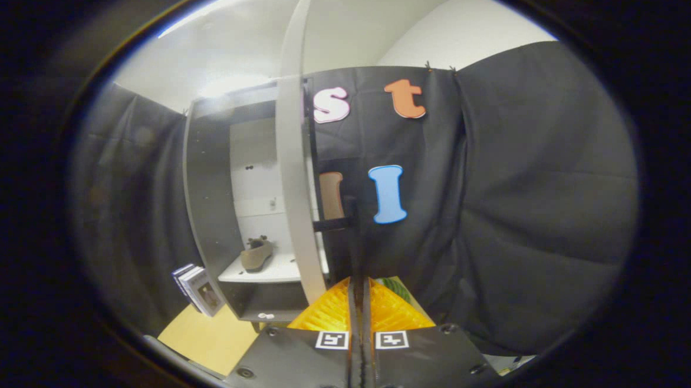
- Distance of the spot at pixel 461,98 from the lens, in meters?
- The spot at pixel 461,98 sits about 0.745 meters away.
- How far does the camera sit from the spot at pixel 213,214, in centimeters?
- Around 51.2 centimeters.
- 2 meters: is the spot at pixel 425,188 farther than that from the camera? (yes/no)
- no
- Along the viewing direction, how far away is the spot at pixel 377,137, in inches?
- The spot at pixel 377,137 sits about 33.2 inches away.
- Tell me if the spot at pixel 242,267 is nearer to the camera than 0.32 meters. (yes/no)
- no
